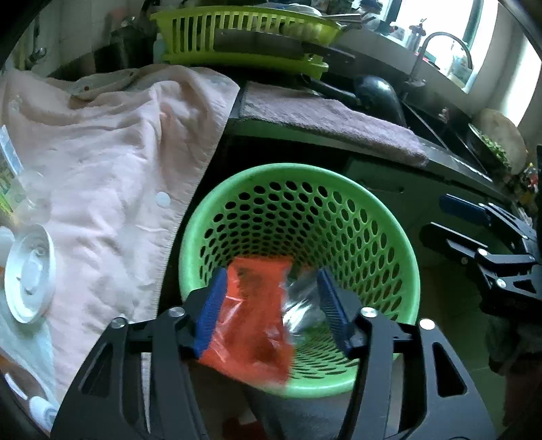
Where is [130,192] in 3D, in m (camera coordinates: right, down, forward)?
(-0.147, -0.027, 0.178)

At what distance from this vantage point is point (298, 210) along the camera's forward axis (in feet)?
1.049

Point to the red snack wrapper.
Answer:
[250, 321]

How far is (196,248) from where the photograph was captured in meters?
0.189

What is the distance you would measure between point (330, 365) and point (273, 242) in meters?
0.234

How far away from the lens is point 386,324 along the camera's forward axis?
0.215ft

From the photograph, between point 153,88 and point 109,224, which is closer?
point 109,224

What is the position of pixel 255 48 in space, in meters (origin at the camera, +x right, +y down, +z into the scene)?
(-0.036, -0.357, 0.329)

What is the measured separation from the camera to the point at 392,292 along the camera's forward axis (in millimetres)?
221

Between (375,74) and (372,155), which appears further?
(375,74)

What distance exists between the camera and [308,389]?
12.3 centimetres

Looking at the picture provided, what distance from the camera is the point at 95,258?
12.6cm

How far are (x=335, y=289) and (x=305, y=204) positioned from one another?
0.225 metres

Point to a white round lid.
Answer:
(28, 273)

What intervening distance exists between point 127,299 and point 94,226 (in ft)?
0.266

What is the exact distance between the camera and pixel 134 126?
203 millimetres

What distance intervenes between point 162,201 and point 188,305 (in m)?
0.216

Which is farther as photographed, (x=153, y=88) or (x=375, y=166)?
(x=375, y=166)

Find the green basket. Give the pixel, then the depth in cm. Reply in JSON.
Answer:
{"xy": [399, 243], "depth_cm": 23.3}

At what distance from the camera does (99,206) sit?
145 millimetres

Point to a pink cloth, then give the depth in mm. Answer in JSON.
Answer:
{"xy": [102, 169], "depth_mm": 168}
